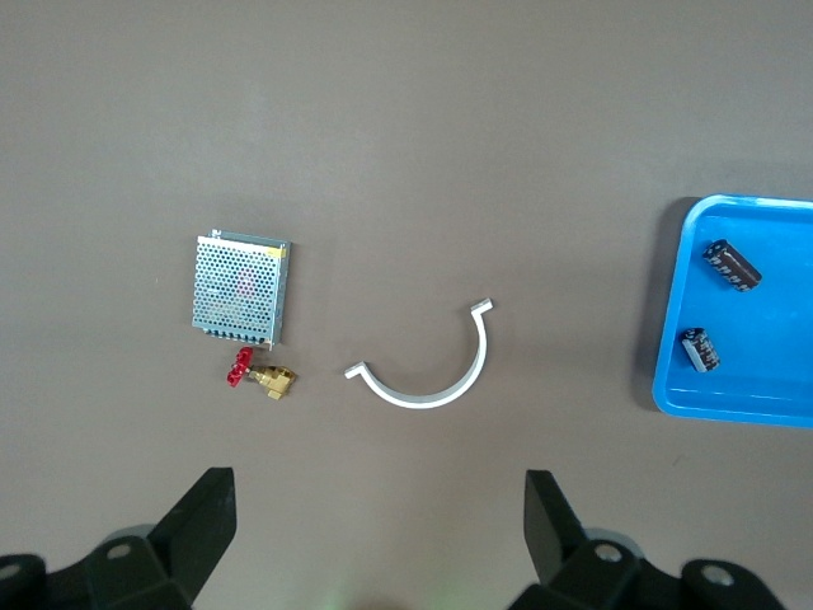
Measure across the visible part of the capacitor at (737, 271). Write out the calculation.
True size ≈ 6.9 cm
Edge pixels: (711, 245), (753, 287)
Apparent size = √((753 - 711)² + (287 - 245)²) = 59 px
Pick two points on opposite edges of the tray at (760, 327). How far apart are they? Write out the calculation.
True size ≈ 26.2 cm
Edge pixels: (731, 419), (749, 197)
Apparent size = √((749 - 731)² + (419 - 197)²) = 223 px
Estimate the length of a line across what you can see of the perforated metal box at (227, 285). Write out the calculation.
True size ≈ 10.7 cm
Edge pixels: (194, 282), (284, 292)
Apparent size = √((284 - 194)² + (292 - 282)²) = 91 px
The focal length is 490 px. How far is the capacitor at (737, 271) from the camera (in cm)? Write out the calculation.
Distance from the camera = focal length × true size / apparent size = 490 × 6.9 / 59 = 57.3 cm
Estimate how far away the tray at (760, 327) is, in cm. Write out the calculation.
Distance from the camera = focal length × true size / apparent size = 490 × 26.2 / 223 = 57.6 cm
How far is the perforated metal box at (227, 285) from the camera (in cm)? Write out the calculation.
Distance from the camera = focal length × true size / apparent size = 490 × 10.7 / 91 = 57.6 cm
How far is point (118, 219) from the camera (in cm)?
60.3
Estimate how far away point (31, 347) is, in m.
0.641
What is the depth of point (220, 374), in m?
0.638
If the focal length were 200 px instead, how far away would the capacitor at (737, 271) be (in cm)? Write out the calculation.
Distance from the camera = focal length × true size / apparent size = 200 × 6.9 / 59 = 23.4 cm
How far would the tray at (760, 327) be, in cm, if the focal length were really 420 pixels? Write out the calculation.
Distance from the camera = focal length × true size / apparent size = 420 × 26.2 / 223 = 49.3 cm
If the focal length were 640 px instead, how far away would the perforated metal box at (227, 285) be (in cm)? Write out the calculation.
Distance from the camera = focal length × true size / apparent size = 640 × 10.7 / 91 = 75.3 cm
